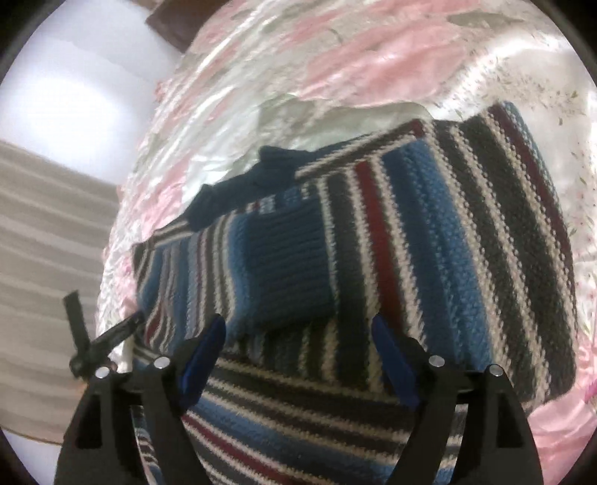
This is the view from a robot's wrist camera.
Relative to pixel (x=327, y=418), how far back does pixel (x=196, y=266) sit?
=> Pixel (x=196, y=266) is farther by 11.2 cm.
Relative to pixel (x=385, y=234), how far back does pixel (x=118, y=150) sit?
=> Pixel (x=118, y=150) is farther by 88.1 cm.
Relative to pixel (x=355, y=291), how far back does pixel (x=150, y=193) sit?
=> Pixel (x=150, y=193) is farther by 32.5 cm.
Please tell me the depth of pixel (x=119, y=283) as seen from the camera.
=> I'd say 45.8 cm.
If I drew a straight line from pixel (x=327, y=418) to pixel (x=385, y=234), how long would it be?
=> Around 12.4 cm.
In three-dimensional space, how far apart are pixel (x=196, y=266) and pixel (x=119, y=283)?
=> 41.9 cm
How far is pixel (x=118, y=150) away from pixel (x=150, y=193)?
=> Around 107.4 cm, point to point.
